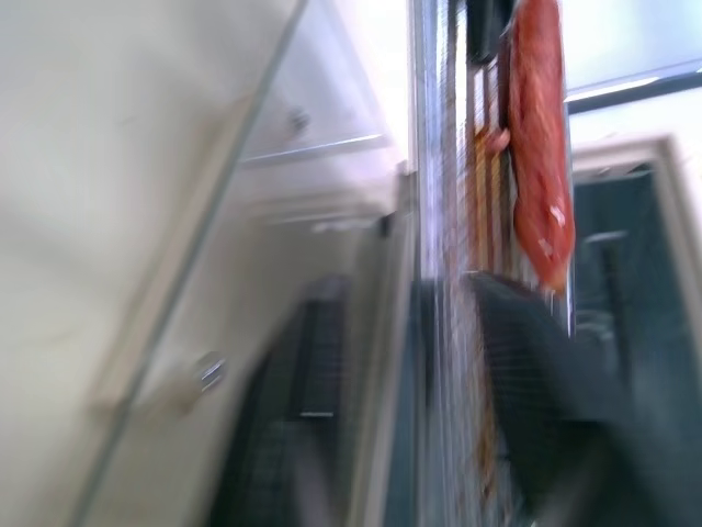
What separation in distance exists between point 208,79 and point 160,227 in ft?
0.260

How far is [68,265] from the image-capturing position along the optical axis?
0.130 metres

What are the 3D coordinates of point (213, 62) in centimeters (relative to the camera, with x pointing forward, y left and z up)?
(20.1, 6.2, 9.4)

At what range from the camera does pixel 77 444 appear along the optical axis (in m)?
0.125

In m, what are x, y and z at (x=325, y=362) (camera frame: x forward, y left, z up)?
(0.067, 0.003, -0.015)

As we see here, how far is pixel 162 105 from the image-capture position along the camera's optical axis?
172 millimetres

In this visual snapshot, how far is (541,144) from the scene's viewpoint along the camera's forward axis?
0.115m

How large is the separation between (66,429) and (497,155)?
0.470 feet

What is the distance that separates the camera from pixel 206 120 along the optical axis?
0.191 m

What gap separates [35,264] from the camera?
0.122 metres

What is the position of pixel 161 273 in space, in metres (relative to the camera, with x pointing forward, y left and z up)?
(0.158, 0.067, -0.004)

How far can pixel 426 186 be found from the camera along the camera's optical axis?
10.9cm

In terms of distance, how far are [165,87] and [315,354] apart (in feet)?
0.500

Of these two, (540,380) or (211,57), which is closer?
(540,380)

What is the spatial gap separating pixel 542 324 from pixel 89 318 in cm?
12.8

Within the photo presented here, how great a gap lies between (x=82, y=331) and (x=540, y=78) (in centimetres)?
15.1

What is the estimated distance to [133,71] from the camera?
0.161 metres

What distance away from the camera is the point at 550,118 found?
0.382 feet

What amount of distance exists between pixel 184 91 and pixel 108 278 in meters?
0.090
